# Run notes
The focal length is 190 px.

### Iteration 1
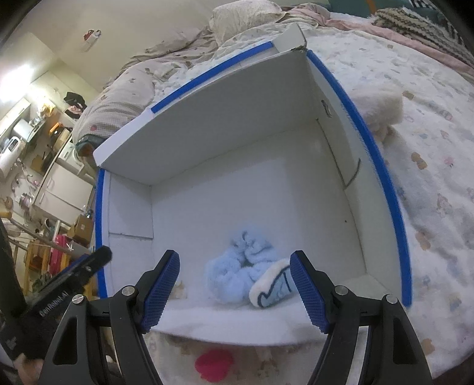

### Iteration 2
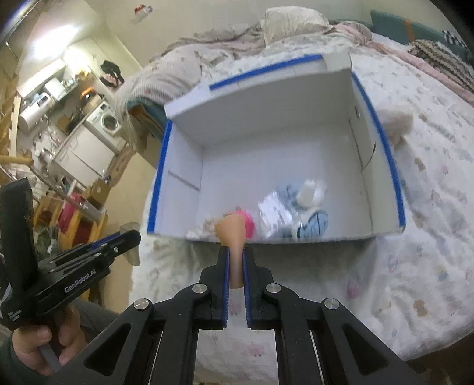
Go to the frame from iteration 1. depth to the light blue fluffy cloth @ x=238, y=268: 7.4 inches
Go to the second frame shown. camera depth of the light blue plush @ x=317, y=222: 9.2 inches
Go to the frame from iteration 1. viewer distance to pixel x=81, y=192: 78.8 inches
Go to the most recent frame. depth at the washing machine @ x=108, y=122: 90.6 inches
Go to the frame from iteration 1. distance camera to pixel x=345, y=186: 7.8 inches
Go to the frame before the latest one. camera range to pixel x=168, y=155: 10.7 inches
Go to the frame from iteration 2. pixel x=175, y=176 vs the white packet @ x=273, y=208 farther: pixel x=175, y=176
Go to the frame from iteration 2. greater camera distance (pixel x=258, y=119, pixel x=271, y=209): pixel x=258, y=119
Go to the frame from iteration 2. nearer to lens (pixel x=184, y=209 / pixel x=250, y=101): pixel x=250, y=101
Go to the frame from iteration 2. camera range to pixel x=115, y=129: 94.5 inches
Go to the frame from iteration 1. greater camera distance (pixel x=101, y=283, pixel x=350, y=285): pixel x=101, y=283
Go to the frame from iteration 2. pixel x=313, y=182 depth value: 8.7 inches
